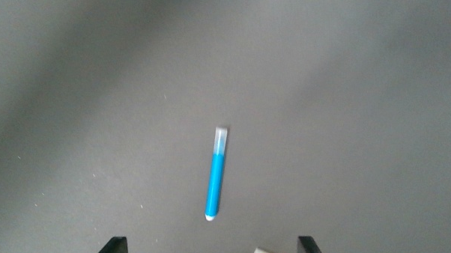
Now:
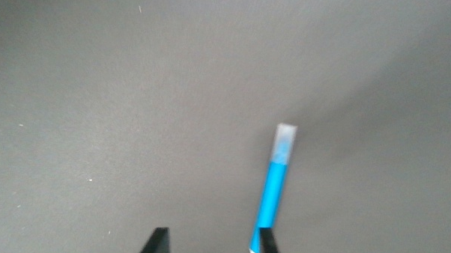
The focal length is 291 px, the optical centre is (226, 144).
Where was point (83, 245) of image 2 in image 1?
[140, 250]
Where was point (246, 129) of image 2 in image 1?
[240, 163]
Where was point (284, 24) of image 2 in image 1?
[255, 96]
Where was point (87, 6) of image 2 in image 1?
[131, 98]
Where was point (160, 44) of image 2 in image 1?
[179, 116]
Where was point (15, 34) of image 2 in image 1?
[87, 119]
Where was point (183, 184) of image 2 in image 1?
[203, 202]
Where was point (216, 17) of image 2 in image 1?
[212, 96]
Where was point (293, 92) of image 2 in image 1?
[266, 137]
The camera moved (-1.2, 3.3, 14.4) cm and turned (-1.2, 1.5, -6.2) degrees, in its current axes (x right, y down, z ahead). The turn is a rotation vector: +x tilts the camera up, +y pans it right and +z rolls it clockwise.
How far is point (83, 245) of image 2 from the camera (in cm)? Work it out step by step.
Match in image 1: (140, 250)
Lens distortion: small
Corrected for the turn = (140, 250) rotated by (1.2, -1.5, 6.2) degrees = (122, 234)
Disparity in x = 122 − 83 = 39 px
Pixels from centre = 122 − 226 = -104 px
Depth = (focal length × move right − pixels from centre × move ahead) ÷ disparity = (291 × (-1.2) − (-104) × 14.4) ÷ 39 = (-349.2 − (-1497.6)) ÷ 39 = 1148.4 ÷ 39 = 29.4 cm
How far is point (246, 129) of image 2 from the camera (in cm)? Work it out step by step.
Match in image 1: (240, 163)
Lens distortion: small
Corrected for the turn = (240, 163) rotated by (1.2, -1.5, 6.2) degrees = (231, 158)
Disparity in y = 158 − 129 = 29 px
Pixels from centre = 158 − 144 = 14 px
Depth = (focal length × move down − pixels from centre × move ahead) ÷ disparity = (291 × 3.3 − 14 × 14.4) ÷ 29 = (960.3 − 201.6) ÷ 29 = 758.7 ÷ 29 = 26.2 cm
